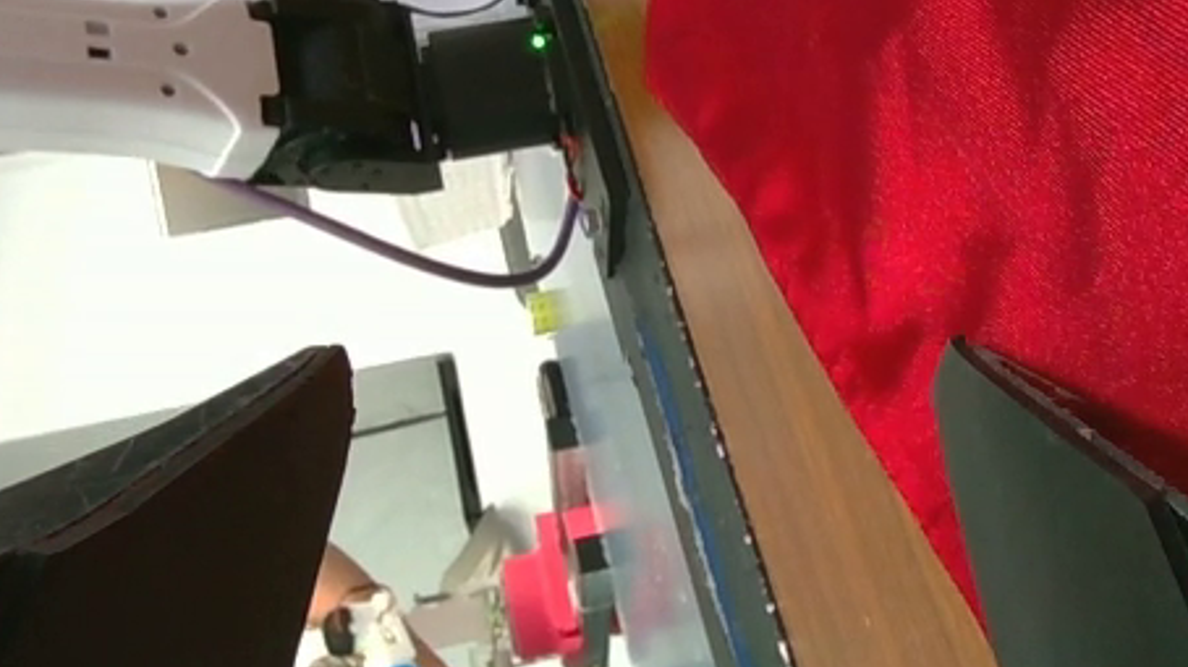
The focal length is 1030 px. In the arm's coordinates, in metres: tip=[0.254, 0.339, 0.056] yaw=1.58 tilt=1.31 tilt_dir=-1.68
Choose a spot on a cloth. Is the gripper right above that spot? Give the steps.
Cloth: pixel (1058, 48)
Spot straight below the gripper: (945, 297)
Error right in the image ≈ 0.007 m
Error up in the image ≈ 0.050 m
Image right, in the arm's axes = (cos(yaw), sin(yaw)) = (cos(1.58), sin(1.58)) = (-0.009, 1.000)
Image up, in the arm's axes = (-sin(yaw), cos(yaw)) = (-1.000, -0.009)
Move = error right · image right + error up · image up = 0.007 · (-0.009, 1.000) + 0.050 · (-1.000, -0.009) = (-0.050, 0.007) m
Goal = tip + move = (0.254, 0.339) + (-0.050, 0.007) = (0.204, 0.346) m
Length of the move = √((-0.050)² + 0.007²) = 0.050 m
Lined up (within 0.02 m)? 0.050 ≥ 0.02, so no
